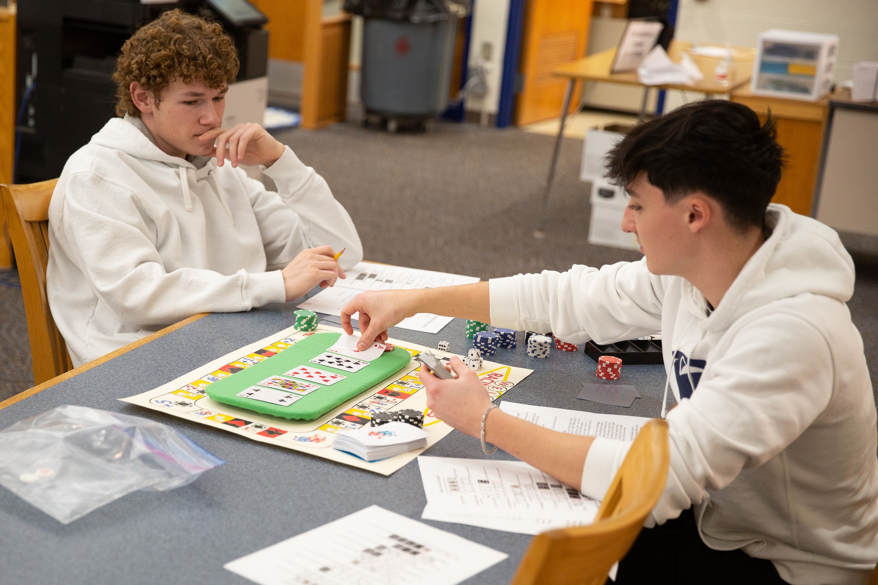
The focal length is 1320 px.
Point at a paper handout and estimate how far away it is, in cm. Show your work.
Location: (501, 497)
Edge pixels: (423, 482), (597, 510)
Size in the image = √((597 − 423)² + (510 − 482)²) = 176 px
True size ≈ 23.1 cm
Distance from the camera = focal length × true size / size in the image = 1320 × 23.1 / 176 = 173.3 cm
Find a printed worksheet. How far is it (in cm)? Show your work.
Location: (386, 281)
Edge pixels: (302, 303), (476, 281)
Size in the image = √((476 − 302)² + (303 − 281)²) = 175 px
True size ≈ 32.6 cm
Distance from the camera = focal length × true size / size in the image = 1320 × 32.6 / 175 = 245.9 cm
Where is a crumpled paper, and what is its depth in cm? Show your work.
Location: (667, 69)
Edge pixels: (637, 67), (703, 75)
Size in the image = √((703 − 637)² + (75 − 67)²) = 66 px
True size ≈ 23.3 cm
Distance from the camera = focal length × true size / size in the image = 1320 × 23.3 / 66 = 466.0 cm
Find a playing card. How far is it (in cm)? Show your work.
Location: (269, 395)
Edge pixels: (239, 392), (300, 397)
Size in the image = √((300 − 239)² + (397 − 392)²) = 61 px
True size ≈ 8.8 cm
Distance from the camera = focal length × true size / size in the image = 1320 × 8.8 / 61 = 190.4 cm
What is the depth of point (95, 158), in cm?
226.2
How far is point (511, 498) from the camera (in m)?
1.74
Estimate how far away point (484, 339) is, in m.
2.16
